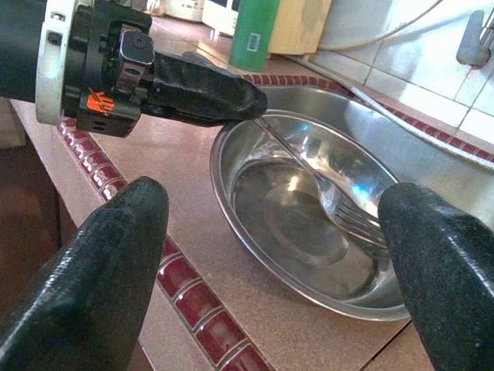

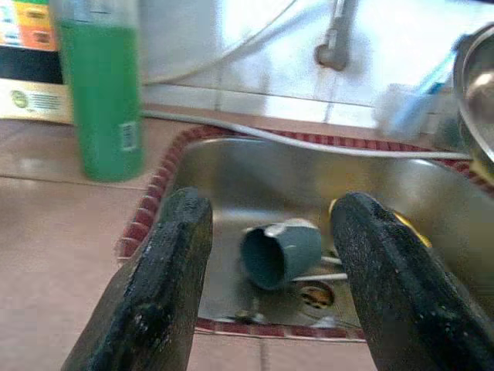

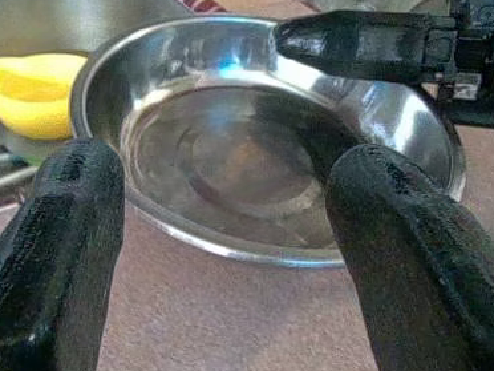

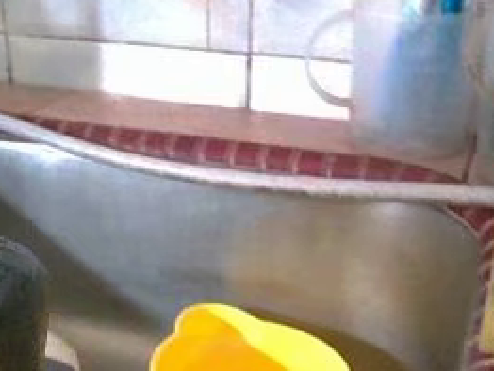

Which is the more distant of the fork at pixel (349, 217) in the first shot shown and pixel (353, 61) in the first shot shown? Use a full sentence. Of the fork at pixel (349, 217) in the first shot shown and pixel (353, 61) in the first shot shown, the one sitting further away is pixel (353, 61) in the first shot shown.
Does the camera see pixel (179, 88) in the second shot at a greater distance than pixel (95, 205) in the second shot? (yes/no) yes
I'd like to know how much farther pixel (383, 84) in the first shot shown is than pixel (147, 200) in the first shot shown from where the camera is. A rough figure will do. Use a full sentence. The offset in depth of pixel (383, 84) in the first shot shown relative to pixel (147, 200) in the first shot shown is 581 mm.
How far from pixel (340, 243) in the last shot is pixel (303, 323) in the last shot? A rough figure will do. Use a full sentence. The distance of pixel (303, 323) in the last shot from pixel (340, 243) in the last shot is about 61 mm.
